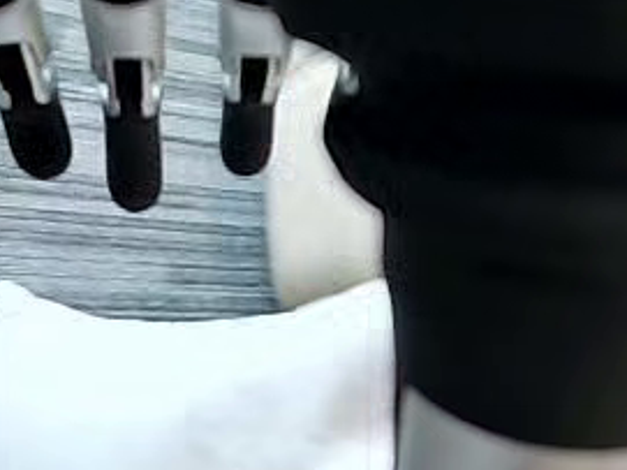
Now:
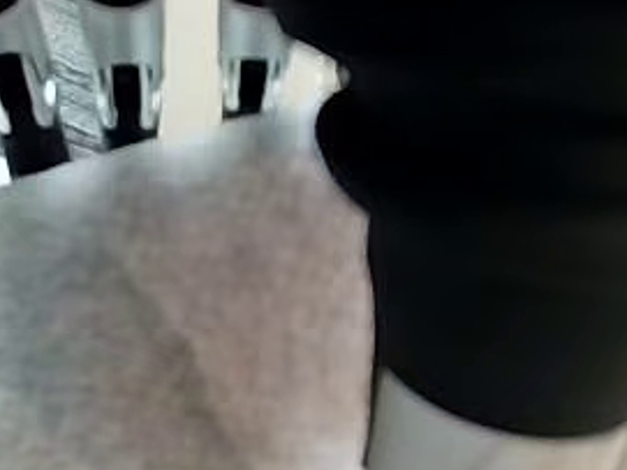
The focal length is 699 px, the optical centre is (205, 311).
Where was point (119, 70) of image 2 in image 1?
on the gripper
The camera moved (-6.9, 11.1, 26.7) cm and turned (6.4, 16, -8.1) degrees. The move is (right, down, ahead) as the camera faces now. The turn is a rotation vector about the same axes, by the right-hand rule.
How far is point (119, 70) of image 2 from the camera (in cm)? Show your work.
Match in image 1: it moves with the camera, so can't triangulate
Depth by eye ≈ 15.1 cm
